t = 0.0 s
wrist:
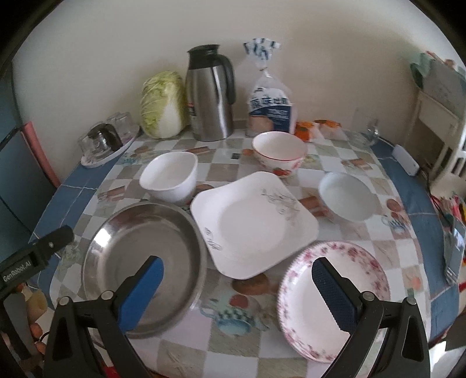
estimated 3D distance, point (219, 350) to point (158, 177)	33.6 centimeters
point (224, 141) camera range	47.6 centimeters
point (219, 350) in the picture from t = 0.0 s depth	17.3 centimeters
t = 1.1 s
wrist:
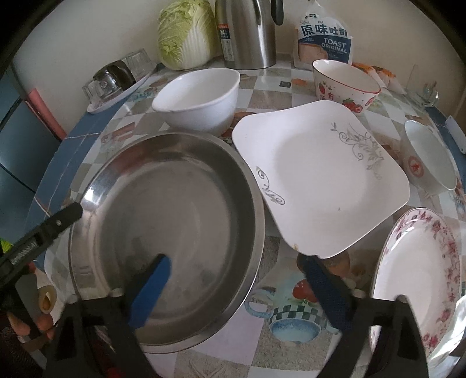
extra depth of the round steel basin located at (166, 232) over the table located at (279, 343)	5.8 centimeters
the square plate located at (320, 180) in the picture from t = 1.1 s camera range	17.0 centimeters
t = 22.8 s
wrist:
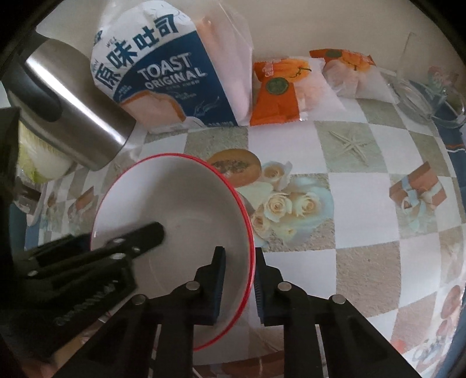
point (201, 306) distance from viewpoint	6.7 centimeters
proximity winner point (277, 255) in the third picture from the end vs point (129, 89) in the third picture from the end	point (277, 255) in the third picture from the end
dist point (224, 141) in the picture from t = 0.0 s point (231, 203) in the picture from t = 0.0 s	23.3 centimeters
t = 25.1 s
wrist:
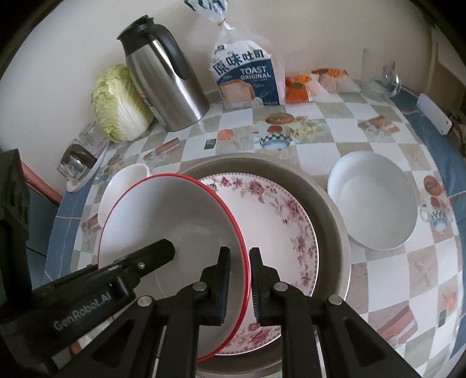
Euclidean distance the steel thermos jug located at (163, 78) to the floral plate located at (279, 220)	32.9 centimeters
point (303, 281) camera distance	13.2 centimeters
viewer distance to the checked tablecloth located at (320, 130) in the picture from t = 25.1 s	25.8 centimeters
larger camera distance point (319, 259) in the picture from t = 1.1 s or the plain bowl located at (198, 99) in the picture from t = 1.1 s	the plain bowl located at (198, 99) in the picture from t = 1.1 s
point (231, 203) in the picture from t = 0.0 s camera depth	32.2 centimeters
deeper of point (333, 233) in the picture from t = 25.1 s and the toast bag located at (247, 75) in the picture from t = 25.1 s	the toast bag located at (247, 75) in the picture from t = 25.1 s
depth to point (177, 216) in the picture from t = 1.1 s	18.0 centimeters
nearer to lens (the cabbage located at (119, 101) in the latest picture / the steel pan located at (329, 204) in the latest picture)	the steel pan
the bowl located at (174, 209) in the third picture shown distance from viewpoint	14.0 centimeters
